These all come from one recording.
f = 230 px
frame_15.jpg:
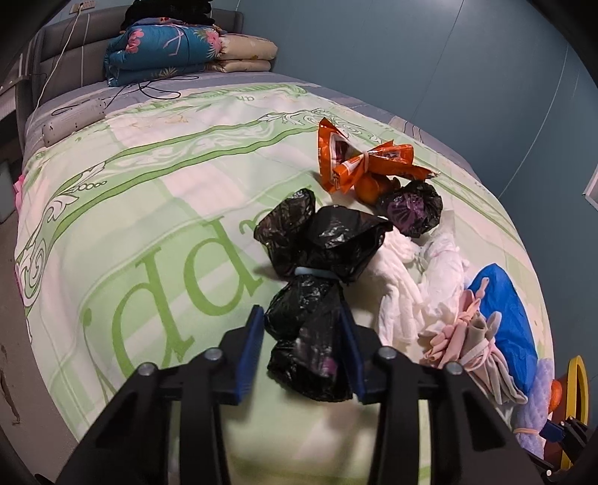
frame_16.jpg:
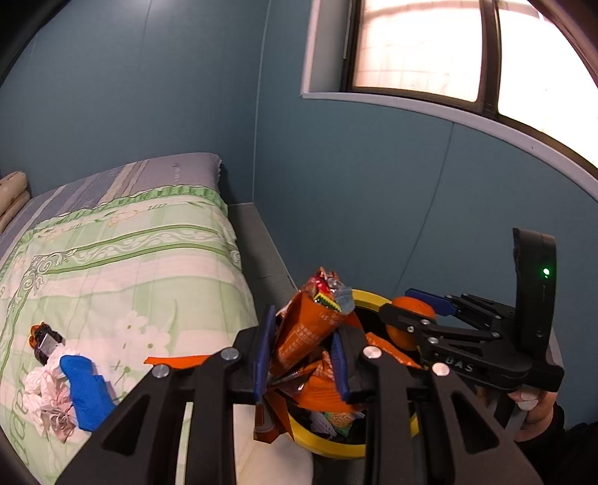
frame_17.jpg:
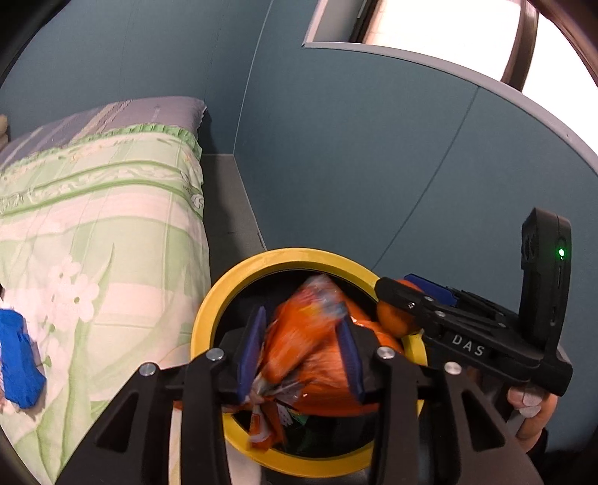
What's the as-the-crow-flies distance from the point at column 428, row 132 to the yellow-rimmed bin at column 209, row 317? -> 39.9 centimetres.
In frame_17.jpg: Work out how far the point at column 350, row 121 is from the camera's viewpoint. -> 45.1 centimetres.
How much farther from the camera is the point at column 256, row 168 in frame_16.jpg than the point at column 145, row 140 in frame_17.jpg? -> 117.7 centimetres.
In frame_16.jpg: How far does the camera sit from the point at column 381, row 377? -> 6.4 centimetres.
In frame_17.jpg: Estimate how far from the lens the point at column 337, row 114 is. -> 49.0 centimetres.
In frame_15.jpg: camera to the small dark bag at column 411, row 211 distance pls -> 20.4 centimetres.
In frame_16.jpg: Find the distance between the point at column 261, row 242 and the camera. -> 140.5 centimetres.
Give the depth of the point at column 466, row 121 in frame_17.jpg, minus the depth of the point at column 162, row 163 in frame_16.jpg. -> -91.8 centimetres.
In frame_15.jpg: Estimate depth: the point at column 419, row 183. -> 21.6 centimetres.
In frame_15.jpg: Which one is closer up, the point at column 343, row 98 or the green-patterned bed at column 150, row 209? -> The green-patterned bed at column 150, row 209.
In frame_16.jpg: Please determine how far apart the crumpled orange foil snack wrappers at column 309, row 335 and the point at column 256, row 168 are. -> 170.5 centimetres.
